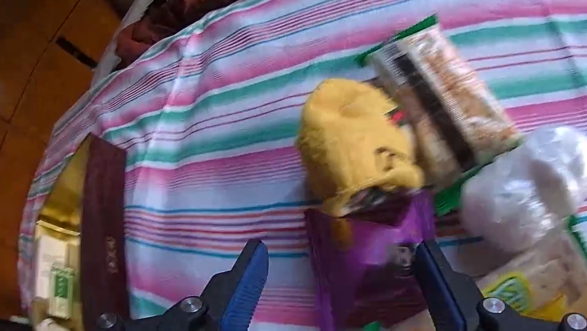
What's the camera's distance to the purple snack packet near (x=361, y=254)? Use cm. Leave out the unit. 12.0
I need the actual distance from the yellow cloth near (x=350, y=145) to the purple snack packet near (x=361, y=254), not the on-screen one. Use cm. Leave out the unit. 4.5
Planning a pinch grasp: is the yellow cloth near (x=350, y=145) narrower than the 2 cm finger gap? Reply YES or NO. NO.
